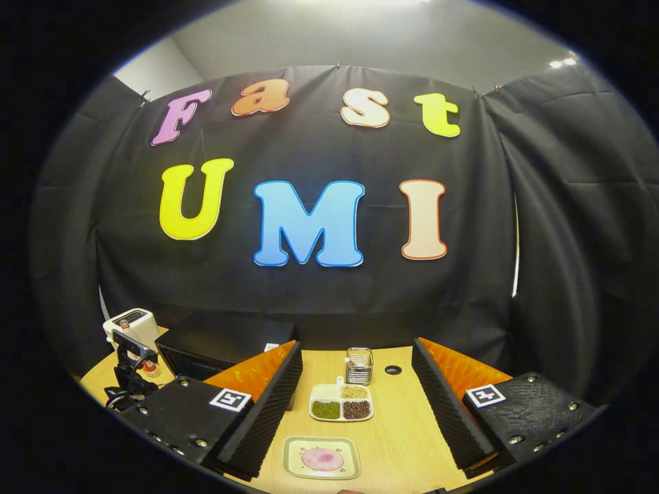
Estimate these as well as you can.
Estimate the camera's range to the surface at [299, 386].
Estimated at 50.3 centimeters.
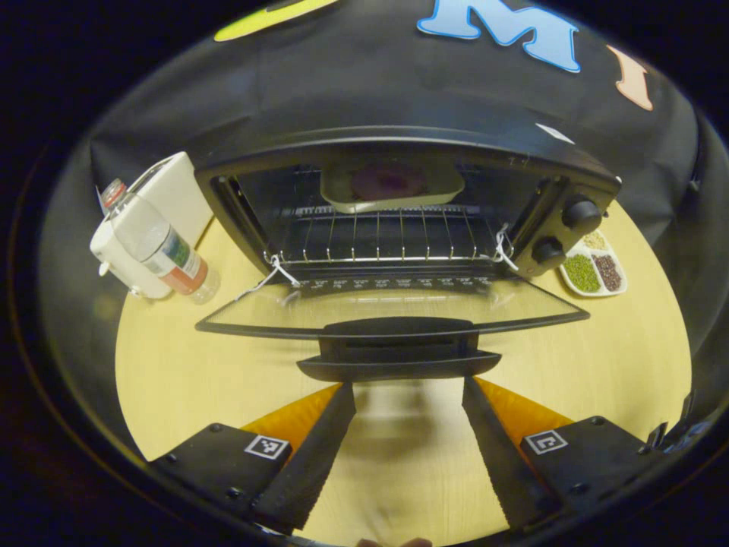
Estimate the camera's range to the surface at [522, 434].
Estimated at 6.3 centimeters.
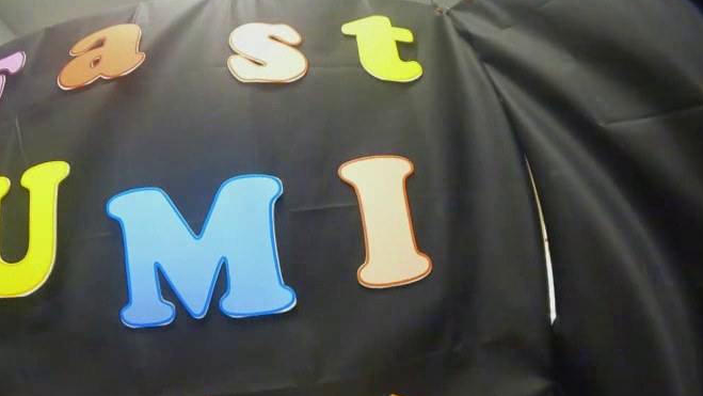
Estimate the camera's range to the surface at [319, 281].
Estimated at 60.8 centimeters.
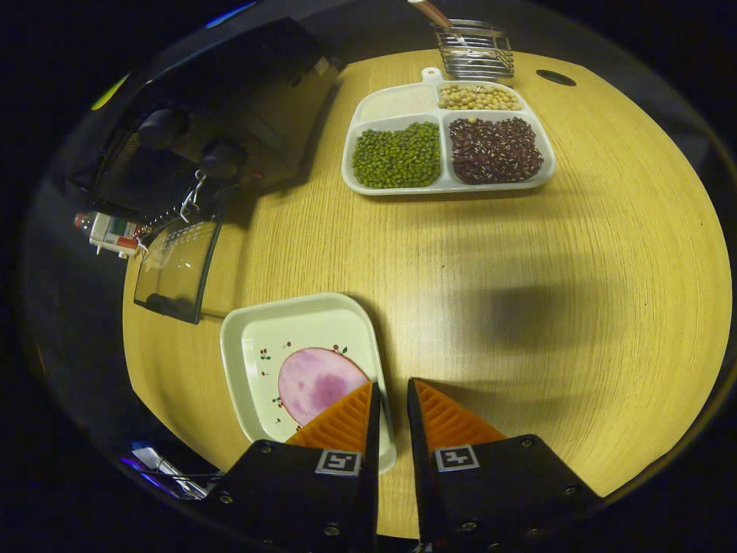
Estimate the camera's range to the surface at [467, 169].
Estimated at 13.6 centimeters.
